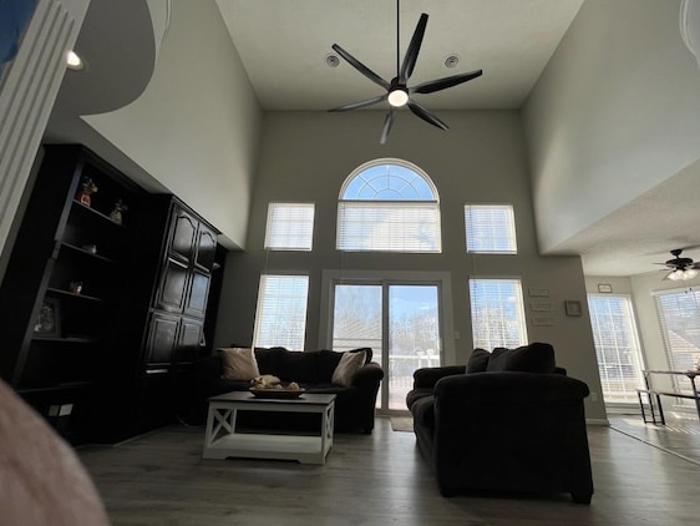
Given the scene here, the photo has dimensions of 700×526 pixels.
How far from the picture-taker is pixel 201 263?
3958 millimetres

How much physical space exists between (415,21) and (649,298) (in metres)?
5.76

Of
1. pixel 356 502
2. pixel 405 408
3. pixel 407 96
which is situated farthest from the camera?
pixel 405 408

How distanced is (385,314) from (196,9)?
422 centimetres

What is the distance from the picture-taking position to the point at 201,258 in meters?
3.95

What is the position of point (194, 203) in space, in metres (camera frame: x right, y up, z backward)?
(-1.68, 0.64, -3.69)

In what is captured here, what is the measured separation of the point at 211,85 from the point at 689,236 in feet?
19.5

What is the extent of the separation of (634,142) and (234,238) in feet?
15.1

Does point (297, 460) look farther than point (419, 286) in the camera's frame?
No

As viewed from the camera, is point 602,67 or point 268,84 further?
point 268,84

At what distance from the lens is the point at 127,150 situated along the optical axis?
8.72 feet

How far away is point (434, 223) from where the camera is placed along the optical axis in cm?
511

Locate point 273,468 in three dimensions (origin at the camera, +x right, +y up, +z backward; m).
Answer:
(-0.51, -1.37, -2.23)

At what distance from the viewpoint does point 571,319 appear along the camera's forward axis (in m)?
4.41

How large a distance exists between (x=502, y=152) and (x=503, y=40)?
1.53 metres

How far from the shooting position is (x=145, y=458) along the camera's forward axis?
7.77ft

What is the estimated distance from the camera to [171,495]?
1784 millimetres

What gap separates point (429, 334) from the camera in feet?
15.1

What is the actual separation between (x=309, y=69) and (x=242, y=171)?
183 centimetres

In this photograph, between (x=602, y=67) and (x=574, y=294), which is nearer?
(x=602, y=67)

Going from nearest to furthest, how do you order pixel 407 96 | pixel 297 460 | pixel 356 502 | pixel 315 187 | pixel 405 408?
pixel 356 502, pixel 297 460, pixel 407 96, pixel 405 408, pixel 315 187

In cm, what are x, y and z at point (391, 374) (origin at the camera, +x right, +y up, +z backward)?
(58, -152, -450)

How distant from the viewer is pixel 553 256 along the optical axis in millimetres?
4685
